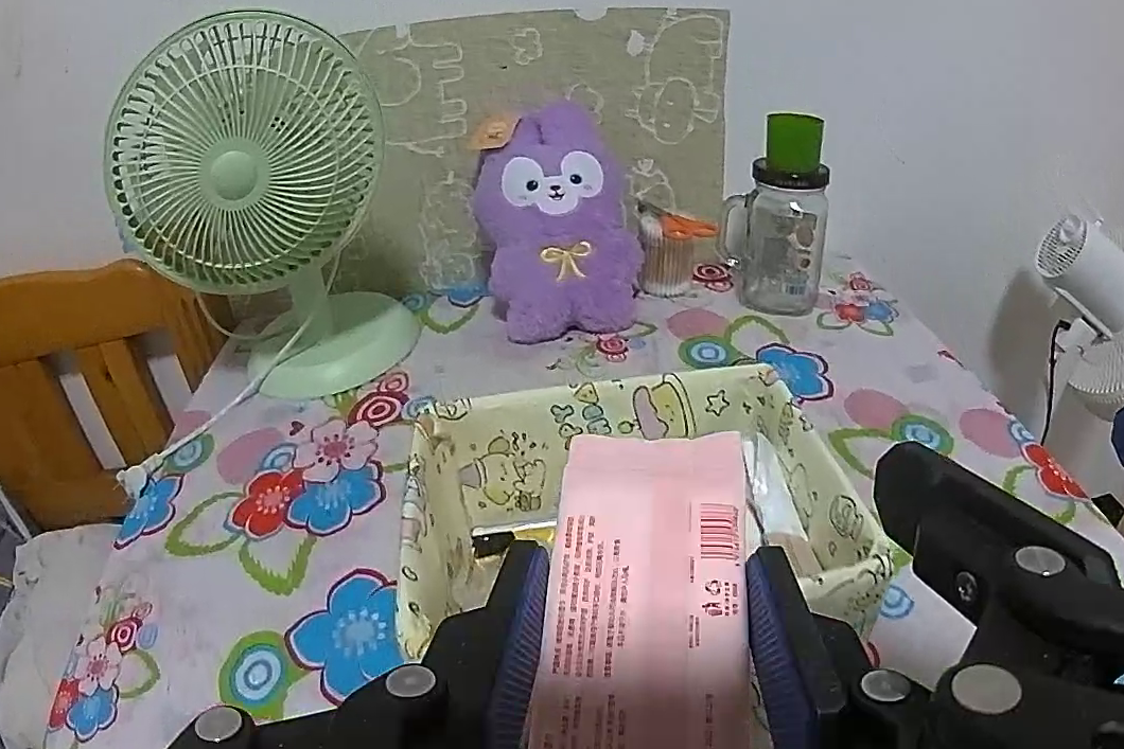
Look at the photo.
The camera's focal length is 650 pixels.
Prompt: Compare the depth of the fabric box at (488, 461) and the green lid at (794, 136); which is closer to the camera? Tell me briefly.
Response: Going with the fabric box.

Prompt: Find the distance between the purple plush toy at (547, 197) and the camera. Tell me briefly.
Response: 54.4 cm, roughly.

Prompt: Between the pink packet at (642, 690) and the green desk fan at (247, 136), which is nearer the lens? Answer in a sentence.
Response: The pink packet is nearer the lens.

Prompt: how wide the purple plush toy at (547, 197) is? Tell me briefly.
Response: Close to 11.9 cm.

